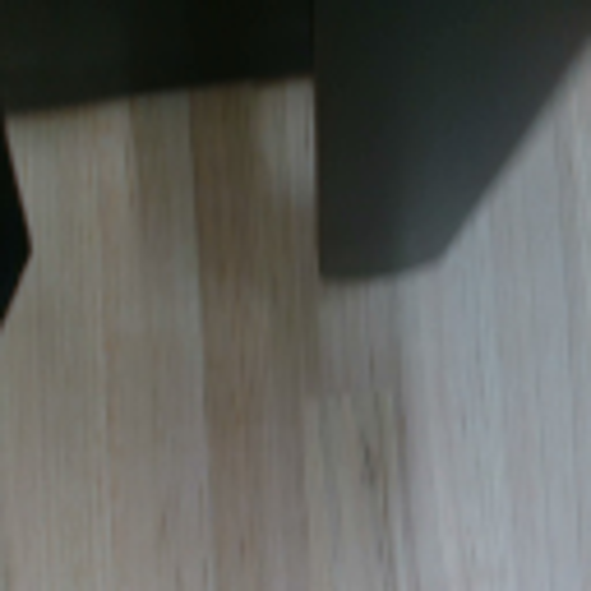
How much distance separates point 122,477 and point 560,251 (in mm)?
146

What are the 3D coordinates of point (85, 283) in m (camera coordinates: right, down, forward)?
(-0.068, -0.002, 0.184)

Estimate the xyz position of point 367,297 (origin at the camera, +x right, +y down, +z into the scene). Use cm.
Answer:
(2.2, 0.1, 17.9)

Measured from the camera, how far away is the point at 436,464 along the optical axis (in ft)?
0.58

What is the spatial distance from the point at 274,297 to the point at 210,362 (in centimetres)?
2.6

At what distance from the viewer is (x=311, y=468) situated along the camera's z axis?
17.8 cm

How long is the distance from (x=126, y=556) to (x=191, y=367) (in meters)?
0.05

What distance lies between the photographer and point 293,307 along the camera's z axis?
0.18 metres

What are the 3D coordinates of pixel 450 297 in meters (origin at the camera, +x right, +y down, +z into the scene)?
(0.048, 0.001, 0.178)

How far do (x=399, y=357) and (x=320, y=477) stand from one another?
1.47 inches

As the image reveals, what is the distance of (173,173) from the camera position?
184 mm

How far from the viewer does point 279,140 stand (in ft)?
0.60

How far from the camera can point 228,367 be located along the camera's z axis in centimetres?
18.1

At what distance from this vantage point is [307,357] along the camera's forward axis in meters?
0.18

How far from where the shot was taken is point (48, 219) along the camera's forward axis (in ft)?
0.61

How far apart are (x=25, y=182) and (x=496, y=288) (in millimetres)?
151

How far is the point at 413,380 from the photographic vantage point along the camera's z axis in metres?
0.18

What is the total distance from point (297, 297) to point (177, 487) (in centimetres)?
5.8
